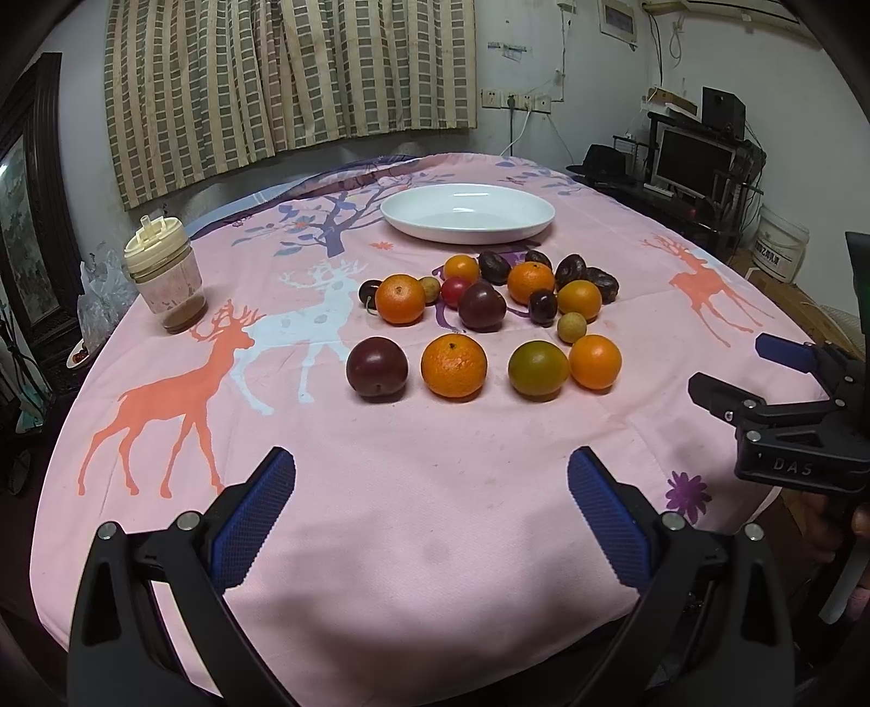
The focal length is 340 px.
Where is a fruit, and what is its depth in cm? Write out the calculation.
Pixel: (479, 321)
Edge pixels: (475, 331), (489, 283)
Size in pixels = sqrt((489 - 475)^2 + (331 - 283)^2) = 50 px
Real size ≈ 4.1 cm
Distance from the camera = focal length * real size / size in pixels = 340 * 4.1 / 50 = 27.9 cm
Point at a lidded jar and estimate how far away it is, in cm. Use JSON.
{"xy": [166, 274], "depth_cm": 26.4}
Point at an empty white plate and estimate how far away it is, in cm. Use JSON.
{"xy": [468, 214], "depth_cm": 50.2}
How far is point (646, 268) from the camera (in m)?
0.356
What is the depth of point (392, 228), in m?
0.465
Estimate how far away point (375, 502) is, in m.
0.165
